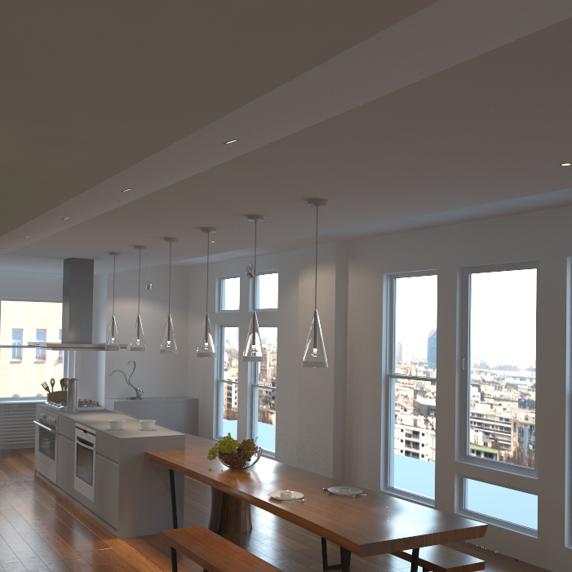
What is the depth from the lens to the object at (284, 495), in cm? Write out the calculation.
Opposite edges: (269, 495), (303, 495)
True size parallel to the image plane: about 21.7 cm
Size in pixels = 303 - 269 = 34 px
Focal length: about 720 px
Depth = focal length * true size / size in pixels = 720 * 21.7 / 34 = 459.5 cm
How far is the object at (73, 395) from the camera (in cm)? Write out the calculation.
Opposite edges: (72, 378), (72, 412)
True size parallel to the image plane: about 37.3 cm
Size in pixels = 412 - 378 = 34 px
Depth = focal length * true size / size in pixels = 720 * 37.3 / 34 = 789.9 cm
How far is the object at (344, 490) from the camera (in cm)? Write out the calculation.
Opposite edges: (327, 488), (362, 493)
True size parallel to the image plane: about 22.8 cm
Size in pixels = sqrt((362 - 327)^2 + (493 - 488)^2) = 35 px
Depth = focal length * true size / size in pixels = 720 * 22.8 / 35 = 469.0 cm
